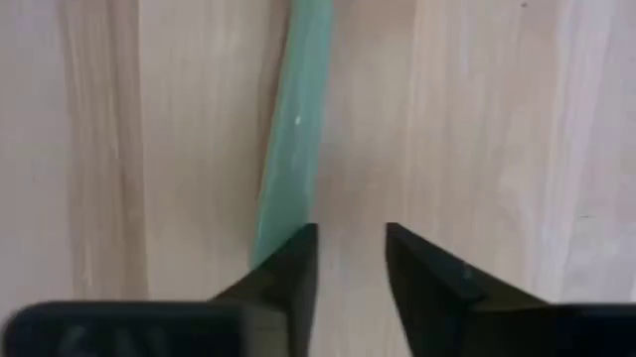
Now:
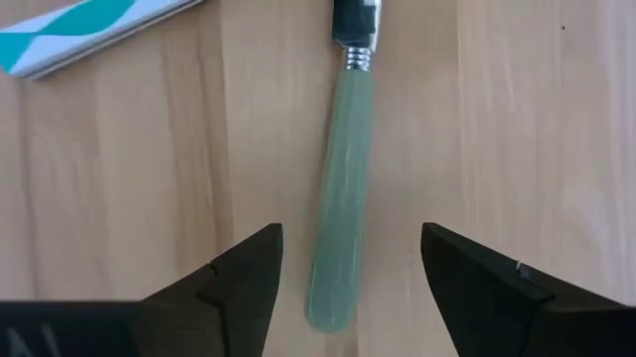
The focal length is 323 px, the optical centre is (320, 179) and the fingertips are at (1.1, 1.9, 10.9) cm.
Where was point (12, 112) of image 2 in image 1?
out of view
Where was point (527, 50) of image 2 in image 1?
[486, 22]
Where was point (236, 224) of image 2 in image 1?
[146, 194]
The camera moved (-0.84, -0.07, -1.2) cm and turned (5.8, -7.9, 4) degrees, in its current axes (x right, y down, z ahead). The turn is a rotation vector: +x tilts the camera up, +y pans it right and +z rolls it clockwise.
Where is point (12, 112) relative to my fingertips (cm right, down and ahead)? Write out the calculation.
In image 1: out of view, so can't triangulate
Depth by eye ≈ 11.3 cm
Right of the camera = (x - centre x) * depth / focal length = (12 - 320) * 11.3 / 323 = -10.8 cm
Down from the camera = (y - centre y) * depth / focal length = (112 - 179) * 11.3 / 323 = -2.3 cm
Offset = (right, down, depth) - fingertips = (-10.8, -2.3, 11.3) - (1.1, 1.9, 10.9) = (-11.9, -4.2, 0.4) cm
Between the fingers? no
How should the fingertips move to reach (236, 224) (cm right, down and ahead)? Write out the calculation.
In image 1: (146, 194)
Lens distortion: small
Without the rotation = (146, 194) rotated by (-5.8, 7.9, -4) degrees = (201, 235)
Shift in x = 201 - 236 = -35 px
Pixels from centre = 201 - 320 = -119 px
Depth = (focal length * move right - pixels from centre * move ahead) / shift = (323 * (-0.84) - (-119) * (-1.2)) / (-35) = (-271.32 - 142.8) / (-35) = -414.12 / (-35) = 11.8 cm
Right of the camera = (x - centre x) * depth / focal length = (236 - 320) * 11.8 / 323 = -3.1 cm
Down from the camera = (y - centre y) * depth / focal length = (224 - 179) * 11.8 / 323 = 1.6 cm
Offset = (right, down, depth) - fingertips = (-3.1, 1.6, 11.8) - (1.1, 1.9, 10.9) = (-4.2, -0.3, 0.9) cm
Between the fingers? maybe
